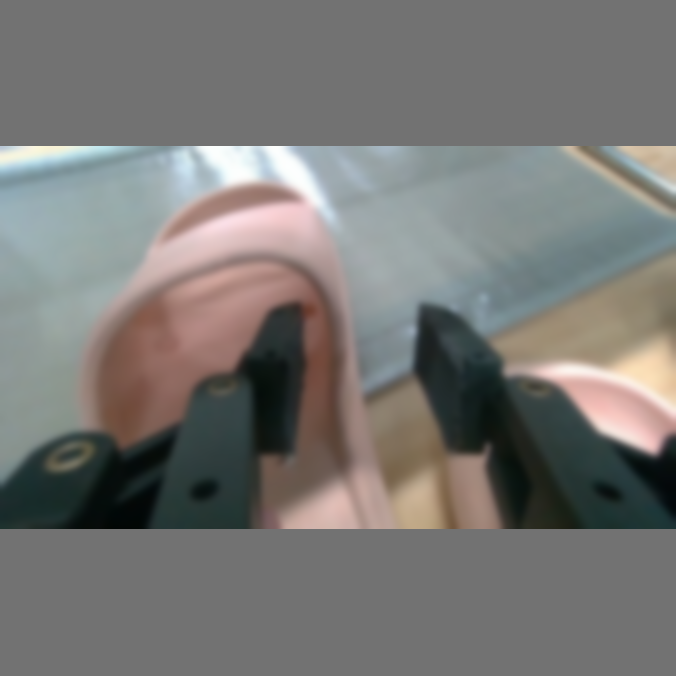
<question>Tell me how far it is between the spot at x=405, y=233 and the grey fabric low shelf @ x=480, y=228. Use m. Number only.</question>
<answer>0.053</answer>
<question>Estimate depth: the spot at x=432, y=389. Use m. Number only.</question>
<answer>0.098</answer>
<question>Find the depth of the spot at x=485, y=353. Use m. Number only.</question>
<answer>0.081</answer>
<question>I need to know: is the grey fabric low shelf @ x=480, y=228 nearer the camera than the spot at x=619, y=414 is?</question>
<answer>no</answer>
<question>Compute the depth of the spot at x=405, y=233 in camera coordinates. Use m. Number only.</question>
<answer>0.231</answer>
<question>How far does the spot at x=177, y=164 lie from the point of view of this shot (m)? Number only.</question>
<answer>0.262</answer>
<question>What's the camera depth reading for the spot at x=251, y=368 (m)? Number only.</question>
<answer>0.081</answer>
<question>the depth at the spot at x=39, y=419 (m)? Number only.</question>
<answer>0.158</answer>
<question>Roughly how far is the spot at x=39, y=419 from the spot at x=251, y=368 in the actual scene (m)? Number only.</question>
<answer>0.144</answer>
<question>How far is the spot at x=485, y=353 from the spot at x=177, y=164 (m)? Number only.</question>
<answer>0.275</answer>
